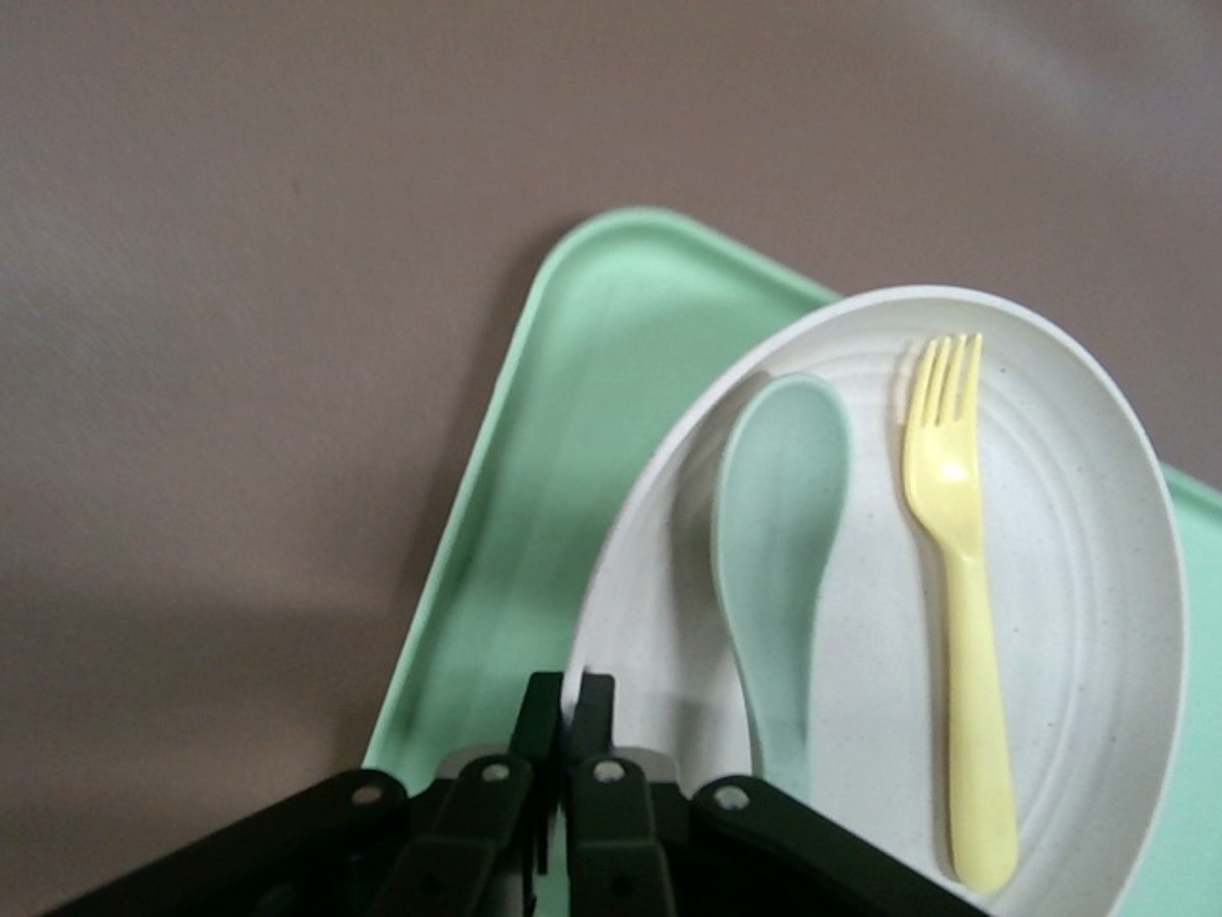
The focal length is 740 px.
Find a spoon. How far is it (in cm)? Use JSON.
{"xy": [783, 478], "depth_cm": 17.5}
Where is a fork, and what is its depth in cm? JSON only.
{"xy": [940, 434], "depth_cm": 19.2}
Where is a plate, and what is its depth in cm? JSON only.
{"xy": [1079, 530], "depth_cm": 21.2}
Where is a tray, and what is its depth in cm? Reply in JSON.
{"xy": [642, 285], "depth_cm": 20.6}
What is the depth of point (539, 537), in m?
0.202
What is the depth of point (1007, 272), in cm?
25.5
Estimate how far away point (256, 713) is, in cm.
18.4
